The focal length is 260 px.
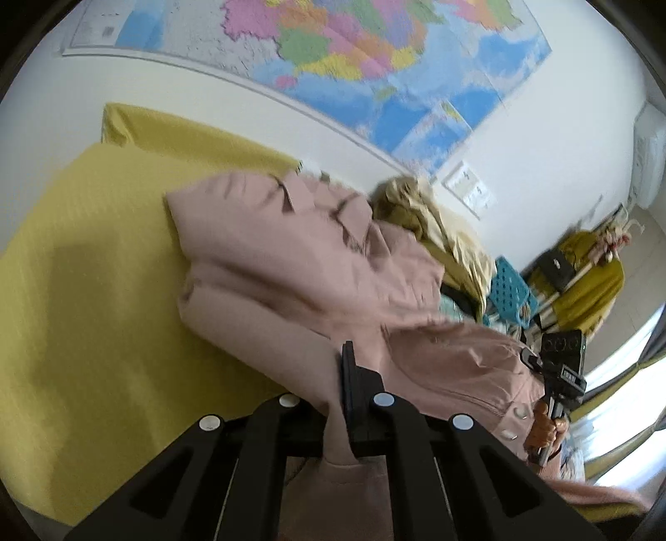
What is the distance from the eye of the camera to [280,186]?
1.212 ft

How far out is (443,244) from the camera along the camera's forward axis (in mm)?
549

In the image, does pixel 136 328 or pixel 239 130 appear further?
pixel 239 130

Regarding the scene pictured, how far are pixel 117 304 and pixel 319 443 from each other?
0.661 ft

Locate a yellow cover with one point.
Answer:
(83,291)

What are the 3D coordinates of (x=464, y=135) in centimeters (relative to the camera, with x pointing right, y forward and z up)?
(31.2, 48.5, 36.0)

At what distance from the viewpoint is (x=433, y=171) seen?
0.562 meters

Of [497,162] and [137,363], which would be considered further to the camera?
[497,162]

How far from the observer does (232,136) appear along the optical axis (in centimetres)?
37.1

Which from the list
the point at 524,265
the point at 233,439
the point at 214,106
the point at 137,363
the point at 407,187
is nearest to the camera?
the point at 233,439

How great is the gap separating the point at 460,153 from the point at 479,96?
16.7 cm

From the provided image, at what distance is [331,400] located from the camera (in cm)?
8.8

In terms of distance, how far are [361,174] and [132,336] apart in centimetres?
52.0

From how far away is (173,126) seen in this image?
309 millimetres

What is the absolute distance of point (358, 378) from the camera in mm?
101

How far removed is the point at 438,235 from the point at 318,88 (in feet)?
1.284

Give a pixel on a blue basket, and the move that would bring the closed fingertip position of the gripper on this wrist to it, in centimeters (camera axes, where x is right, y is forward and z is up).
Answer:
(510, 295), offset (74.5, 78.2, -0.8)

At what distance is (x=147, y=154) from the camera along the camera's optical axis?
11.84 inches

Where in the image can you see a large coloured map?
[354, 54]

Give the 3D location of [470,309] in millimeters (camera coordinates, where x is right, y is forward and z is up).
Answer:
(363, 621, -64)
